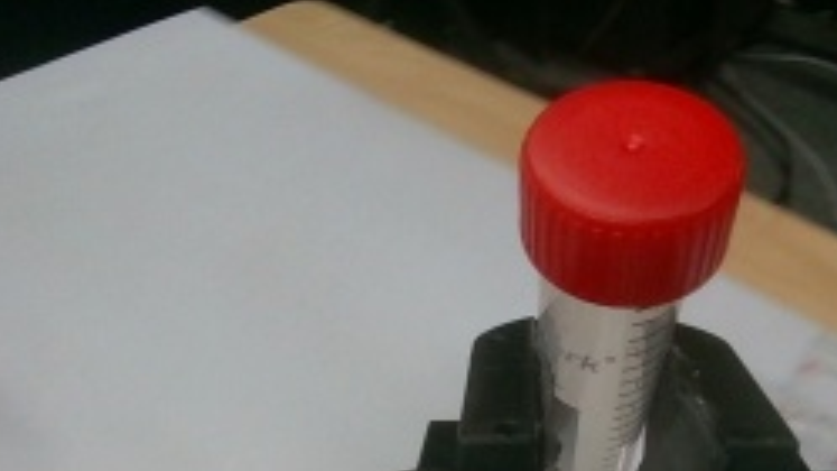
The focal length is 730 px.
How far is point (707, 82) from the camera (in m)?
1.714
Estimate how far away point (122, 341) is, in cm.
32.8
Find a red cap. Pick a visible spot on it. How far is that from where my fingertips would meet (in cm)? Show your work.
Where the fingertips would meet: pixel (581, 388), depth: about 11.2 cm
Red cap: pixel (630, 156), depth: about 5.7 cm
Ahead = object depth - fingertip depth = 5.7 - 11.2 = -5.5 cm
Right of the fingertips: about 0.0 cm
Down from the fingertips: about -2.1 cm
Total distance = sqrt(ahead^2 + right^2 + down^2) = sqrt((-5.5)^2 + 0.0^2 + (-2.1)^2) = 5.9 cm
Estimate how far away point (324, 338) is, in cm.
33.3
